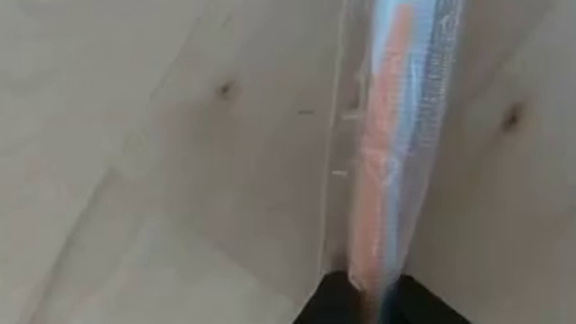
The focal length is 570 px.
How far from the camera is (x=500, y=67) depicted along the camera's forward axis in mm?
89

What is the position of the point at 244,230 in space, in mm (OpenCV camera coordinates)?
(-8, 13, 104)

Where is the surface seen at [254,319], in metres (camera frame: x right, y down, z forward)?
(-0.006, 0.031, 0.108)

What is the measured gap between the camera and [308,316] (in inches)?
3.37

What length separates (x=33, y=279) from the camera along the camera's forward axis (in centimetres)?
11.5

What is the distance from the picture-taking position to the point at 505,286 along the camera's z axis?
98 mm

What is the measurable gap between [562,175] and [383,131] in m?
0.03

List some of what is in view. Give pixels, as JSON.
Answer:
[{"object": "clear plastic wrapper", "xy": [402, 70]}]

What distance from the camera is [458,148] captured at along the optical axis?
0.09 metres

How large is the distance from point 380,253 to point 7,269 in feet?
0.25

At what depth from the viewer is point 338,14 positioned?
0.302ft

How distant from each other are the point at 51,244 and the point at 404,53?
7.7 centimetres

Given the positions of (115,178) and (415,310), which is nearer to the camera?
(415,310)

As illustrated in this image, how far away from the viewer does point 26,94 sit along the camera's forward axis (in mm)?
106

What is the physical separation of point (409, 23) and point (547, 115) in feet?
0.09

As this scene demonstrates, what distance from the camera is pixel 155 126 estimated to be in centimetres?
10.2
